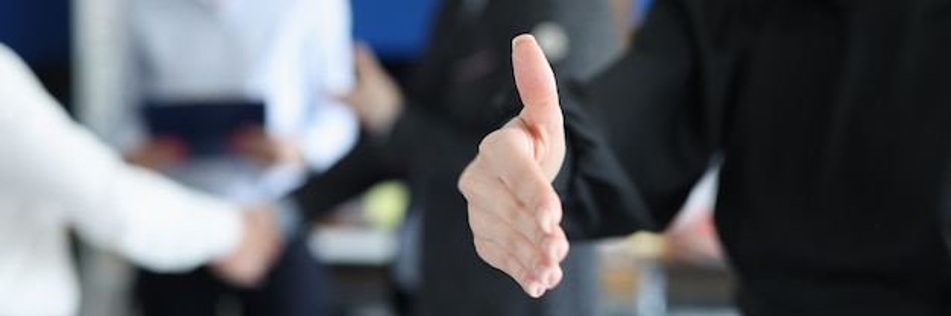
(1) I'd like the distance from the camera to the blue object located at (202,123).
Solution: 13.9 feet.
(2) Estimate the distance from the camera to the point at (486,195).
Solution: 7.8 feet.
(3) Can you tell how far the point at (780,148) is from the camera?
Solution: 9.8 feet.
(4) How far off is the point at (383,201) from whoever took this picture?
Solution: 17.4 feet.
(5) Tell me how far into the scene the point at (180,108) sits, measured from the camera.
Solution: 14.1 feet.
